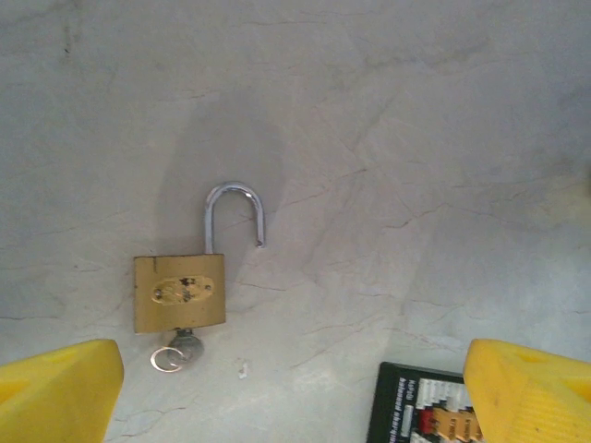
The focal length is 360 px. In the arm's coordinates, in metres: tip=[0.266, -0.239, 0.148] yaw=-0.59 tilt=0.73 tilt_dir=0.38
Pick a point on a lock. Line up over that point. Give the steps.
Lock: at (180, 293)
Going straight down, the gripper lands at: (196, 313)
Offset right in the picture ~ -0.009 m
Offset up in the picture ~ 0.011 m
Picture right, in the arm's axes = (cos(yaw), sin(yaw)) = (cos(-0.59), sin(-0.59)) = (0.831, -0.556)
Picture up, in the arm's axes = (-sin(yaw), cos(yaw)) = (0.556, 0.831)
Move = offset right * picture right + offset up * picture up = -0.009 * (0.831, -0.556) + 0.011 * (0.556, 0.831) = (-0.001, 0.014) m
Target = tip + move = (0.266, -0.239) + (-0.001, 0.014) = (0.265, -0.225) m
Distance to move = sqrt((-0.001)**2 + 0.014**2) = 0.014 m
Lined up before the move (within 0.02 m)? 0.014 < 0.02, so yes
